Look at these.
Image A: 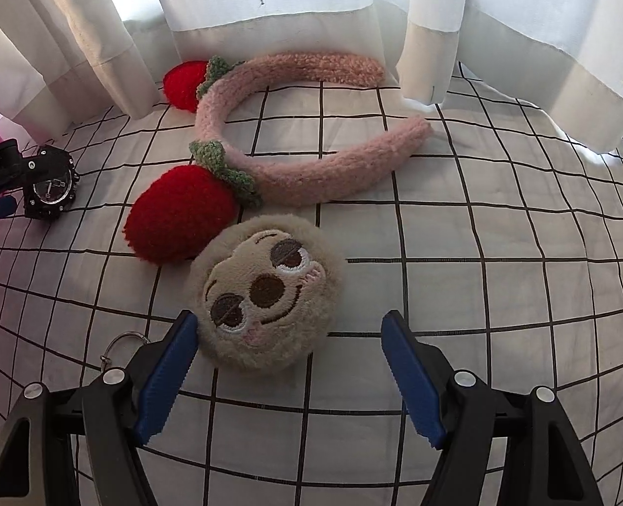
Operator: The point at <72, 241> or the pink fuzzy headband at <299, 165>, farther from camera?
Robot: the point at <72, 241>
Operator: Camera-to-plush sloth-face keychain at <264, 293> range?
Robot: 11.6 cm
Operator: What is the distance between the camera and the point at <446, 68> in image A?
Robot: 17.3 cm
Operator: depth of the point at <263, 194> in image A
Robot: 16.6 cm
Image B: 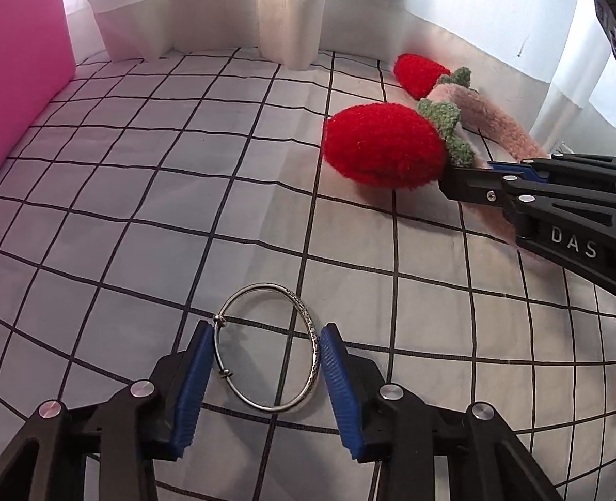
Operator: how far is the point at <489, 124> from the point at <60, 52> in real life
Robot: 40.8 cm
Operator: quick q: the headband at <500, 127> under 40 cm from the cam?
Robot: yep
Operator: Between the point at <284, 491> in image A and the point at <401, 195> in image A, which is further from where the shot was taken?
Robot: the point at <401, 195> in image A
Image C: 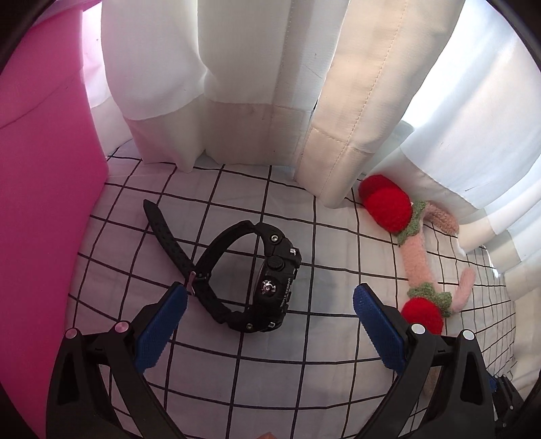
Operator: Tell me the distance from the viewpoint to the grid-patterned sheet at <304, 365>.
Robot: 12.7 cm
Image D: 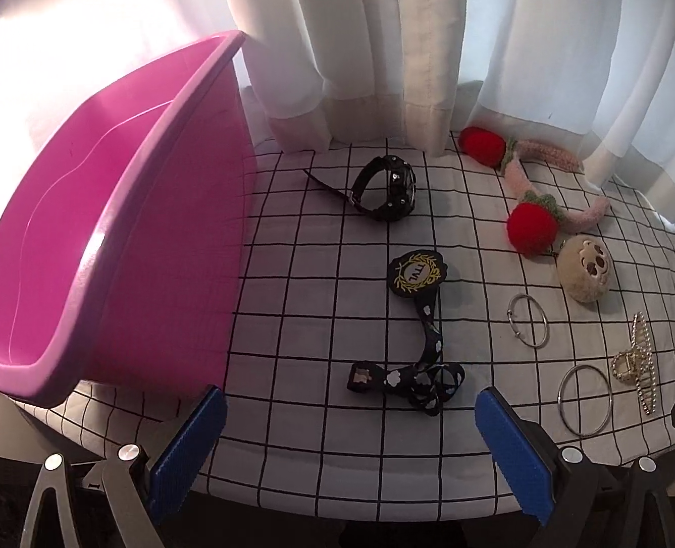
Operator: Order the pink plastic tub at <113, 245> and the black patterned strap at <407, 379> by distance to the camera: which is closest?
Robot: the pink plastic tub
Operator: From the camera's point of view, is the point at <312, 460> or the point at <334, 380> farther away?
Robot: the point at <334, 380>
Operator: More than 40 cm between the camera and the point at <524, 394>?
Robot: nope
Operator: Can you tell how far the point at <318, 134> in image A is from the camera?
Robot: 20.3 cm
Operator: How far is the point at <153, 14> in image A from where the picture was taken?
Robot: 18.5 cm
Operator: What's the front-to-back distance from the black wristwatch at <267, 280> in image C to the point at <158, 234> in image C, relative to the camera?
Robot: 4.6 cm
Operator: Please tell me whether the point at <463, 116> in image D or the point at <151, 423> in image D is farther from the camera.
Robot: the point at <463, 116> in image D
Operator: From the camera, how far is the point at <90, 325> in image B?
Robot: 12.0 cm
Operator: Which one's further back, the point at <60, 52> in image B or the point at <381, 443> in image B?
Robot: the point at <60, 52> in image B
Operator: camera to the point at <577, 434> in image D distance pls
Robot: 19.0 cm
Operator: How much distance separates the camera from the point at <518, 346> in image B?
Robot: 14.6 cm
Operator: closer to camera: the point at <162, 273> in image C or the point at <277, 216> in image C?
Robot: the point at <162, 273> in image C
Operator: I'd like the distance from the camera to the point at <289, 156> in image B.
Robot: 18.8 cm
